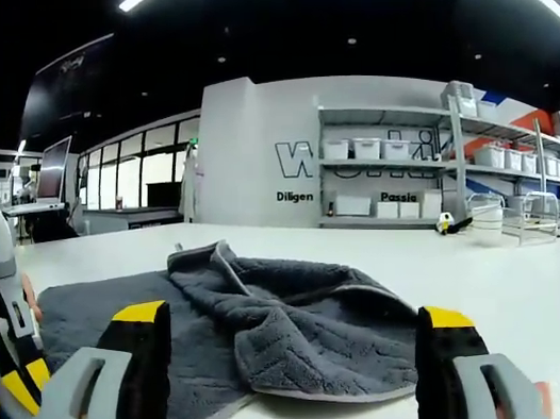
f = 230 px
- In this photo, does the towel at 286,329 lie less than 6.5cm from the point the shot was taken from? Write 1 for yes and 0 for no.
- 0
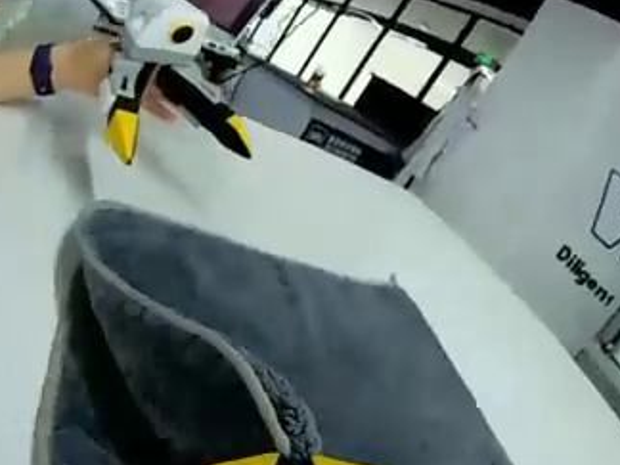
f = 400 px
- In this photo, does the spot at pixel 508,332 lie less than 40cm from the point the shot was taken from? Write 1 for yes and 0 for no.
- 0
